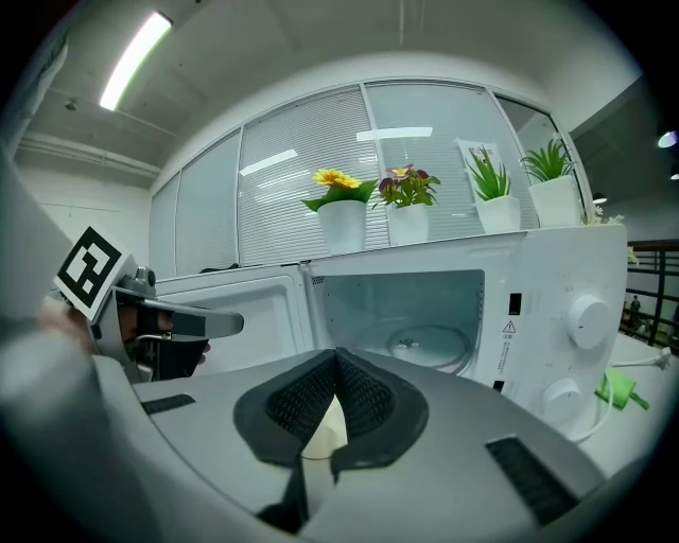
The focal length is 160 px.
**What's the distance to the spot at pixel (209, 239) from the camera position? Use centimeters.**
116.4

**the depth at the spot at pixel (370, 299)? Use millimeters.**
492

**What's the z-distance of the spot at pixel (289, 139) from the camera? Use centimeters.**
96.5

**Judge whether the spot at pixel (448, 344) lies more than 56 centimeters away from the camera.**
Nope

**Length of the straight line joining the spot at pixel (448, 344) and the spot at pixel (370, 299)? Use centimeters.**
25.7

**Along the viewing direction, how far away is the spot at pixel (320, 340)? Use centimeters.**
32.3

